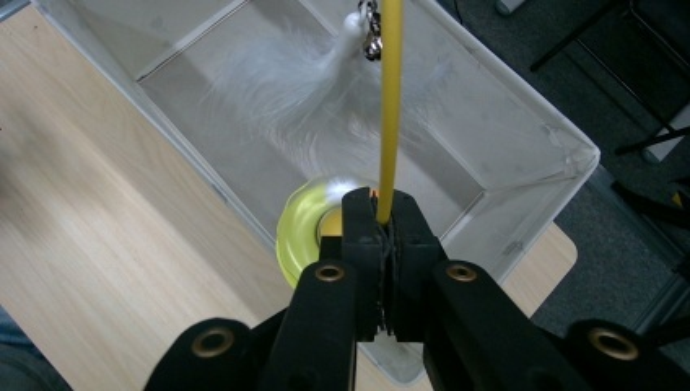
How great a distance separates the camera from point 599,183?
1.25 metres

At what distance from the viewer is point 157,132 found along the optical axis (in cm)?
47.9

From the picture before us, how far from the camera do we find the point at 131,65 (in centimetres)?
46.1

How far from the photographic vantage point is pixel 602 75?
130.1 cm

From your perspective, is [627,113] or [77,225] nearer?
[77,225]

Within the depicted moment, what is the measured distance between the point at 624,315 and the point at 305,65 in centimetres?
133.5

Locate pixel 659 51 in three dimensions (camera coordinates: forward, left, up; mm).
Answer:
(1304, -1169, 533)

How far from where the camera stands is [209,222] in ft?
1.53

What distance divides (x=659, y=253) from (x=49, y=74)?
5.630 ft

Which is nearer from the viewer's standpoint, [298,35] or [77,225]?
[77,225]

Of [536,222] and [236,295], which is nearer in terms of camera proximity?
[536,222]

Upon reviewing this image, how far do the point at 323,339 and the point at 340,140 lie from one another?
1.486ft

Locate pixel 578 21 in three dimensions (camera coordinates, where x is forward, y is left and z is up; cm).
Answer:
(132.6, -88.5, 65.4)

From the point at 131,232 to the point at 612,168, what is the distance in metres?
1.48

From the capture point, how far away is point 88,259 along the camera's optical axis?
1.459ft

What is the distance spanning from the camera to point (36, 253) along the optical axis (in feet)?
1.45

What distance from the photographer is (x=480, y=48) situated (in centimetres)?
33.5
